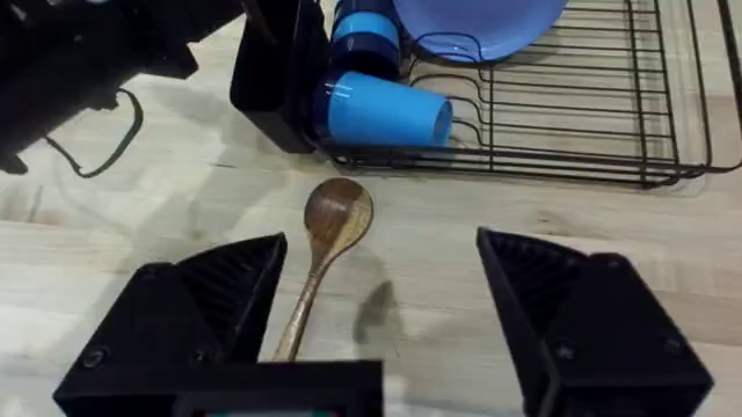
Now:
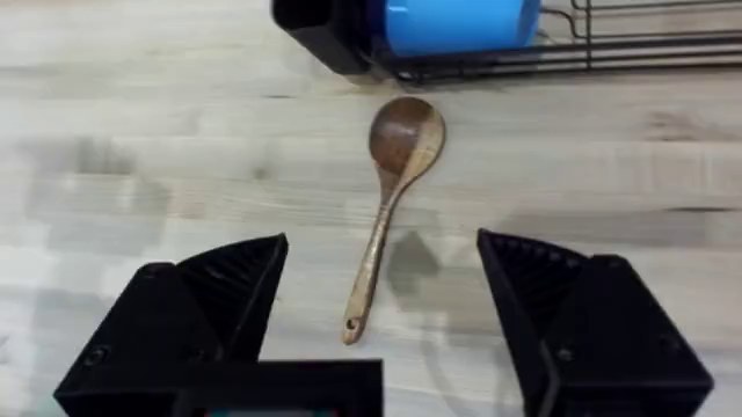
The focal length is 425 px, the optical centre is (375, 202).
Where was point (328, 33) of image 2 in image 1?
[279, 116]
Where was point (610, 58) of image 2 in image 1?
[508, 164]
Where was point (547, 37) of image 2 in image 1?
[460, 142]
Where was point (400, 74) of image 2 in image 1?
[337, 158]
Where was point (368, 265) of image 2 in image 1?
[292, 330]
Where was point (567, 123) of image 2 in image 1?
[474, 213]
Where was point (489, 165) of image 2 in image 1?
[409, 243]
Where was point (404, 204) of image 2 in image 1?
[331, 273]
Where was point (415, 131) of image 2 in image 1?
[347, 208]
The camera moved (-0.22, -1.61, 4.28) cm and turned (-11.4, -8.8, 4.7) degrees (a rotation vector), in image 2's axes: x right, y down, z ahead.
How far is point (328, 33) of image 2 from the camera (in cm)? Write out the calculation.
Same point in image 1: (279, 116)
Lens distortion: small
Corrected for the turn = (279, 116) rotated by (11.4, 8.8, -4.7) degrees = (332, 32)
Shift in x = 332 − 328 = 4 px, too small to triangulate
Estimated depth ≈ 31.2 cm
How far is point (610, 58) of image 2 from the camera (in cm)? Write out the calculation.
Same point in image 1: (508, 164)
Lens distortion: small
Corrected for the turn = (508, 164) rotated by (11.4, 8.8, -4.7) degrees = (584, 55)
Shift in x = 584 − 610 = -26 px
Pixels from centre = 584 − 375 = 209 px
Depth = (focal length × move right − pixels from centre × move ahead) ÷ shift = (425 × (-0.22) − 209 × 4.28) ÷ (-26) = (-93.5 − 894.52) ÷ (-26) = -988.02 ÷ (-26) = 38.0 cm
